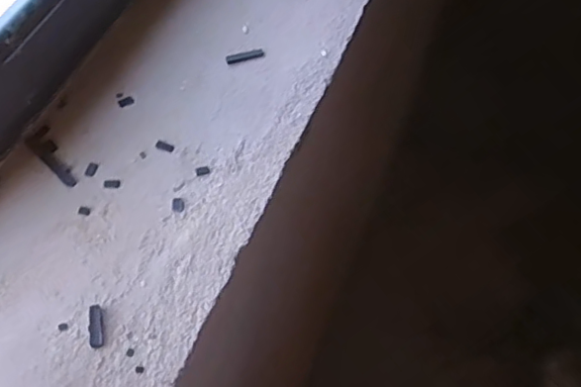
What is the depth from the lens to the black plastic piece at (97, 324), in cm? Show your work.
Edge pixels: (95, 304), (96, 348)
True size across the line of sight ≈ 3.3 cm
Size in the image = √((96 - 95)² + (348 - 304)²) = 44 px
Focal length ≈ 600 px
Depth = focal length · true size / size in the image = 600 · 3.3 / 44 = 45.0 cm
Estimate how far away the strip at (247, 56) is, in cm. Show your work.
Edge pixels: (225, 61), (264, 51)
True size across the line of sight ≈ 4.0 cm
Size in the image = √((264 - 225)² + (61 - 51)²) = 40 px
Depth = focal length · true size / size in the image = 600 · 4.0 / 40 = 60.0 cm
